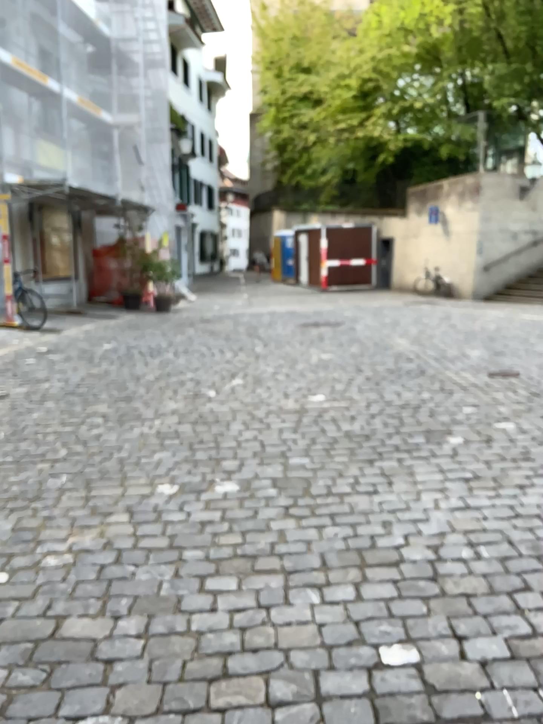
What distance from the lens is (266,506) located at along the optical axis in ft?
10.5

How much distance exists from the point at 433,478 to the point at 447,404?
59.3 inches

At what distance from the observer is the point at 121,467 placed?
3.86m

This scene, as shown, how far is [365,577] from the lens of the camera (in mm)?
2484

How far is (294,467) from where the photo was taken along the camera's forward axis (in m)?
3.75

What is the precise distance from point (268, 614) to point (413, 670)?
0.57 meters

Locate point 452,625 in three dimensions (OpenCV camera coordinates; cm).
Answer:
(64, 94, 216)

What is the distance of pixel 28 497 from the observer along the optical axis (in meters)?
3.45

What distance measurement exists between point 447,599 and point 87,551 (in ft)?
5.23

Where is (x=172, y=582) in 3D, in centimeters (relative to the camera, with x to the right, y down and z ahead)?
(-41, 92, 251)

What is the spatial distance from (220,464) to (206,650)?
1791mm

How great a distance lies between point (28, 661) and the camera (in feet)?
6.85

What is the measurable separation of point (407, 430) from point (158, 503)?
1.91 metres

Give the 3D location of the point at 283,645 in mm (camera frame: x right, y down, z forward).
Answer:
(35, 982, 2096)

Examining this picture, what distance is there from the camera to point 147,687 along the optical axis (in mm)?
1925

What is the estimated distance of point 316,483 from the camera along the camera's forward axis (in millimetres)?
3471

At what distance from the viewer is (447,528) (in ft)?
9.37
